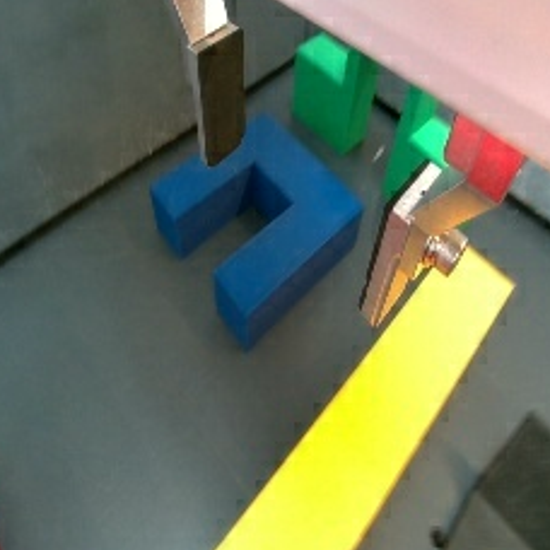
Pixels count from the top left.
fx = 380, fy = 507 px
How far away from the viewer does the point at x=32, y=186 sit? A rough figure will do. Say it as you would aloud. Two hundred forty-nine millimetres.
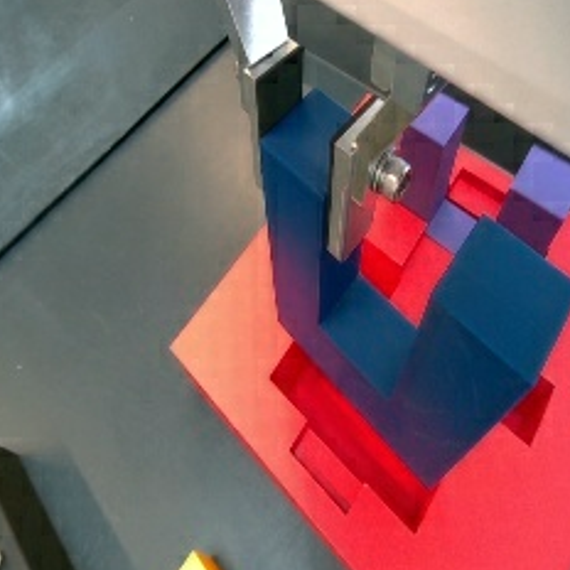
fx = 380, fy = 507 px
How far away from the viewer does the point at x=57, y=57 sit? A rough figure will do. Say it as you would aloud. Three hundred eighty-nine millimetres.
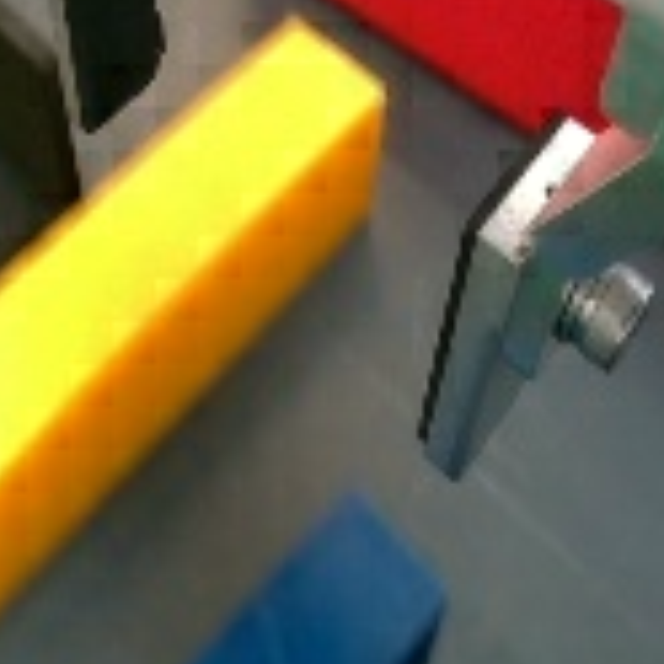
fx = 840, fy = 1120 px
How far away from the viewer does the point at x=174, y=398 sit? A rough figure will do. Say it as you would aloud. Two hundred thirty-three millimetres.
